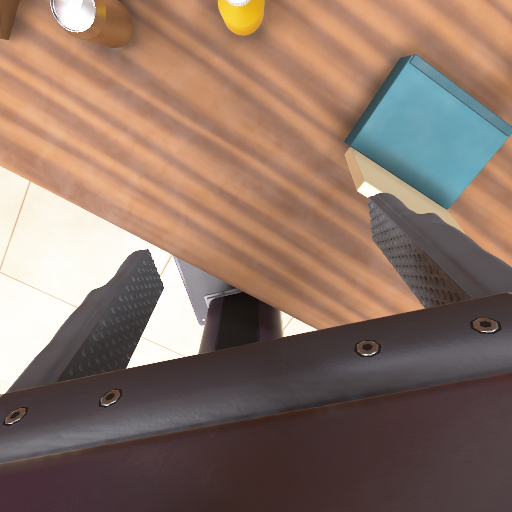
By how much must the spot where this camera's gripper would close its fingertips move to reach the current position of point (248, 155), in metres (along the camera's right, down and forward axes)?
(-0.014, -0.147, 0.370)

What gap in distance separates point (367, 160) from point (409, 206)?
0.346ft

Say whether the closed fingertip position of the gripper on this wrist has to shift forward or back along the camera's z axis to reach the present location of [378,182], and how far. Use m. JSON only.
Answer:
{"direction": "forward", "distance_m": 0.244}

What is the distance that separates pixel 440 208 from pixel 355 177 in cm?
17.6

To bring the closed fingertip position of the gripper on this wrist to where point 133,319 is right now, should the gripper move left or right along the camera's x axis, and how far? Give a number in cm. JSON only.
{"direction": "left", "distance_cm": 5.4}

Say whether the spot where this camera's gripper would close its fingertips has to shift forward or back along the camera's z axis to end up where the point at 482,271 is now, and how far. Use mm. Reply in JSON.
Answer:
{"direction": "back", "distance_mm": 89}

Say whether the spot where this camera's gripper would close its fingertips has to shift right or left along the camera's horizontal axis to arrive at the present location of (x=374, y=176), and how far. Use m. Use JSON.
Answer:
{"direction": "right", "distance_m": 0.141}

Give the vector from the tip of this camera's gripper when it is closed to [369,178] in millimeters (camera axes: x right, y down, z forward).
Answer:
(128, -83, 234)

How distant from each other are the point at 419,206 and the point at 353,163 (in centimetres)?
9.7

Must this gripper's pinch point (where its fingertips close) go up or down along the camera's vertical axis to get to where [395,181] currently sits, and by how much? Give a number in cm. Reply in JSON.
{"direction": "up", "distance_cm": 9.4}

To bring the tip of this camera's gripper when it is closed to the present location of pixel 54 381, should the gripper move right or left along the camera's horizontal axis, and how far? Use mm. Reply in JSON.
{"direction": "left", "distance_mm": 58}

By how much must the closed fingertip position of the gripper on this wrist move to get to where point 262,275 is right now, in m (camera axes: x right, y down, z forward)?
(0.009, 0.040, 0.455)

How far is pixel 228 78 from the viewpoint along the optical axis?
1.681 feet

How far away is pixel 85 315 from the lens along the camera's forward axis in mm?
132

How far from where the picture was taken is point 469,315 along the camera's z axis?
0.223 ft

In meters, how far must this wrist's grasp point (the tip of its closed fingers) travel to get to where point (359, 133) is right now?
0.379

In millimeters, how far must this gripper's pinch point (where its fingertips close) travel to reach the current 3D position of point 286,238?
429

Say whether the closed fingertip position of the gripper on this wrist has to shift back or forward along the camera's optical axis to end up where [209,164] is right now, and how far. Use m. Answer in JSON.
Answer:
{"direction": "forward", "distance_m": 0.376}

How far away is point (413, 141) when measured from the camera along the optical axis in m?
0.503

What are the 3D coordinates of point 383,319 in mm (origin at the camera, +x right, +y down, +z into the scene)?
(25, 13, 73)
